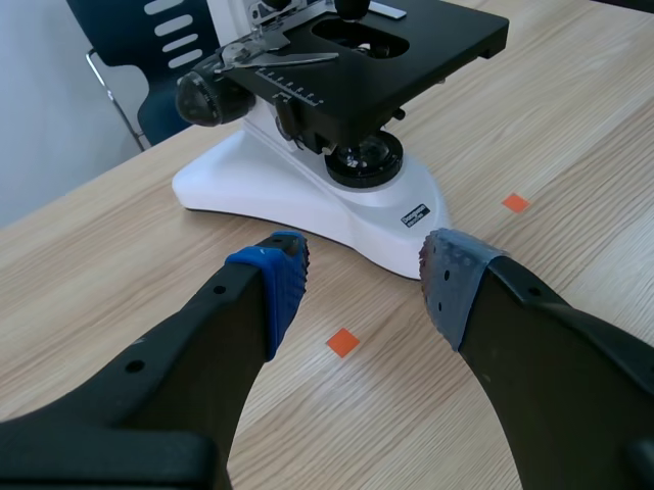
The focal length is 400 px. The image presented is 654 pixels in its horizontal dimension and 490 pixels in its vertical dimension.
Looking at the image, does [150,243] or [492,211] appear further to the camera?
[150,243]

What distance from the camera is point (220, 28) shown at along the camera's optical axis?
322 mm

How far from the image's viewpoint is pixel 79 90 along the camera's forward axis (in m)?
1.06

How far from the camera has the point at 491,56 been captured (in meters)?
0.25

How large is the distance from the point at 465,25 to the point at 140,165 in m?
0.42

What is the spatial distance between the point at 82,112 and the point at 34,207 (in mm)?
308

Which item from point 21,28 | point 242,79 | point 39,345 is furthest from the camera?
point 21,28

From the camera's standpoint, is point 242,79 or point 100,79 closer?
point 242,79

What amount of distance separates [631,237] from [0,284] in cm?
61.2

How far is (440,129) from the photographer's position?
469 mm

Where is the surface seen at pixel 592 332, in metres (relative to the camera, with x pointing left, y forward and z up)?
(-0.052, 0.080, -0.016)

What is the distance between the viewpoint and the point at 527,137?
44.1 cm

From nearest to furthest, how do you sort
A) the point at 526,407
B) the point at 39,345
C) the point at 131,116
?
the point at 526,407 → the point at 39,345 → the point at 131,116

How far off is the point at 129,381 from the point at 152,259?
36.6 cm

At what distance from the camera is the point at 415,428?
27.6 centimetres

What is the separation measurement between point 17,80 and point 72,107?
0.404 feet

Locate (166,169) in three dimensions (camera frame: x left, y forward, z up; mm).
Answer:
(204, 498, 103)

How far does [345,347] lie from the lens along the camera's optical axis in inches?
12.61

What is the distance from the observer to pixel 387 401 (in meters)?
0.29

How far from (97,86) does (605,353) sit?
4.281ft

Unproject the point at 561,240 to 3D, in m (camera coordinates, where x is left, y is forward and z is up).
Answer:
(-0.205, 0.354, 0.011)

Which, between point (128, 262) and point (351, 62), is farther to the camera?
point (128, 262)

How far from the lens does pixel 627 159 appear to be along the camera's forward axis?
0.40 metres
